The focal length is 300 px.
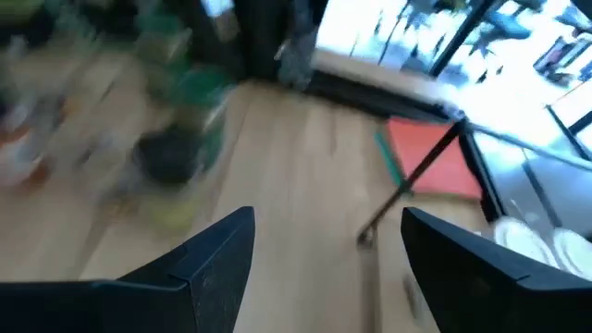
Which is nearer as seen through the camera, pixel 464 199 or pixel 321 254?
pixel 321 254

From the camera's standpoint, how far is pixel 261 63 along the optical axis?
0.45m

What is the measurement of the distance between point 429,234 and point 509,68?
3.54 meters

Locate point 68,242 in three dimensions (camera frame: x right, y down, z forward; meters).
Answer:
(-0.200, 0.063, 0.254)

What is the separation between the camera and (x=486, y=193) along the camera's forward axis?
0.43m

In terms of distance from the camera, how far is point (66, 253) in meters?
0.25

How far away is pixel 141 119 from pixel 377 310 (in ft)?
1.09

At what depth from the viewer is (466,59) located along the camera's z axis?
9.351 ft

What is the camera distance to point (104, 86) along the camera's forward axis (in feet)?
1.23

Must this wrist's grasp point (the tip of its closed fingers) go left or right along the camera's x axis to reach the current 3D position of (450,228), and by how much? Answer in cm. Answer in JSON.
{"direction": "right", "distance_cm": 3.2}

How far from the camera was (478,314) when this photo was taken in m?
0.07

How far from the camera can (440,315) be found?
3.22 inches

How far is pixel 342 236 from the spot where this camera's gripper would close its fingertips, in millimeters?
237

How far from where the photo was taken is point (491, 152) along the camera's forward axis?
1.656ft

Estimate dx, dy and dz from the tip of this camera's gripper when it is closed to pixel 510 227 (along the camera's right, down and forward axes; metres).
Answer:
(0.127, 0.020, 0.086)

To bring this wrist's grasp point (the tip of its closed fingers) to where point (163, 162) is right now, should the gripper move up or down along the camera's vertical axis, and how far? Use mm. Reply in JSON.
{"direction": "up", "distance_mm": 23}

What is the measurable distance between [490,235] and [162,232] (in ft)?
0.88

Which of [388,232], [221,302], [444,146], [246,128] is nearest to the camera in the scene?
[221,302]

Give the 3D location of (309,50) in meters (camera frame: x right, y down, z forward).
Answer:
(0.013, -0.202, 0.510)

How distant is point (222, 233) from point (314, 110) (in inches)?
15.71

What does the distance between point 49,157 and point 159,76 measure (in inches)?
5.46

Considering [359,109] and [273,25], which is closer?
[273,25]

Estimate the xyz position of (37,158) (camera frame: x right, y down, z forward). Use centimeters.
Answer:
(-23.3, -0.9, 26.1)

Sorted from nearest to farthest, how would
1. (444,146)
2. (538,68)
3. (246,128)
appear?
(444,146), (246,128), (538,68)

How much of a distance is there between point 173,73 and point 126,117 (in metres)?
0.08

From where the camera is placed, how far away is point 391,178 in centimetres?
41.8

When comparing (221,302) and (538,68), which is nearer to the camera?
(221,302)
